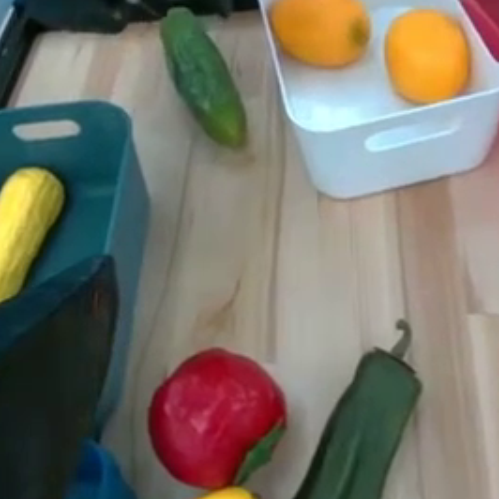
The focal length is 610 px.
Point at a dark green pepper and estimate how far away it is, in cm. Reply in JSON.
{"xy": [361, 428], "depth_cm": 29.5}
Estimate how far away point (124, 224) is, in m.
0.355
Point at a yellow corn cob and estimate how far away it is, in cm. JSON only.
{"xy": [10, 241], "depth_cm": 39.4}
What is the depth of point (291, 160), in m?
0.439
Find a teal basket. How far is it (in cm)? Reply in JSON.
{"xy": [98, 184], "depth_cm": 44.2}
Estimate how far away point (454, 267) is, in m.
0.369
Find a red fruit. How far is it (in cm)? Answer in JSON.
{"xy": [214, 415], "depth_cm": 28.1}
